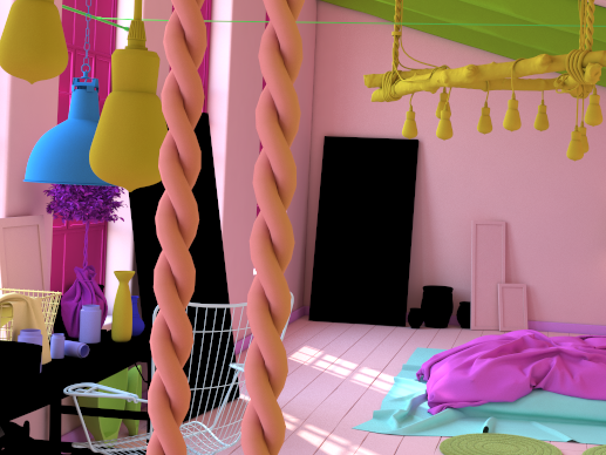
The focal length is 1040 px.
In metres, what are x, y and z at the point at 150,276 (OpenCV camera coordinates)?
(-1.03, 0.33, 7.26)

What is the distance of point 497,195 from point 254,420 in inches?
477

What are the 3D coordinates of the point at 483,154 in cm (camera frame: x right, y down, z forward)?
(215, -87, 1223)

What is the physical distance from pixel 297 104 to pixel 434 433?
7168 mm

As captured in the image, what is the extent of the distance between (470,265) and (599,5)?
4.65 meters

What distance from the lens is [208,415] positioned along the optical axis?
301 inches

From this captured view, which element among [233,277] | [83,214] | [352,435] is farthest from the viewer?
[233,277]

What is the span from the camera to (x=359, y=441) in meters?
7.03

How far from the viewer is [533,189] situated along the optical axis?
1213 centimetres

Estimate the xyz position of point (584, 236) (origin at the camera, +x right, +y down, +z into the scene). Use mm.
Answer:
(3312, 108, 12012)

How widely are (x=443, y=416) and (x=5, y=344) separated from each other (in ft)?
12.1

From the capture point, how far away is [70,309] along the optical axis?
5.94 meters

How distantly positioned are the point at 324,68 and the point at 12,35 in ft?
36.7

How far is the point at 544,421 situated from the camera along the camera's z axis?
25.3 feet

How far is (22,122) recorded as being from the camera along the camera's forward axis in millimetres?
5864

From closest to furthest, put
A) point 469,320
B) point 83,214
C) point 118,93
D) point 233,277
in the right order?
point 118,93
point 83,214
point 233,277
point 469,320

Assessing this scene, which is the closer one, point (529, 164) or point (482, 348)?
point (482, 348)

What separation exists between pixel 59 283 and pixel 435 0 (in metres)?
5.28

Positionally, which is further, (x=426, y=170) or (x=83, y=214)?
(x=426, y=170)

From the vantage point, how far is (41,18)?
1.58m

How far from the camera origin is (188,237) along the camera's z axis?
1.17 ft

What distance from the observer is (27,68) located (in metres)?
1.58
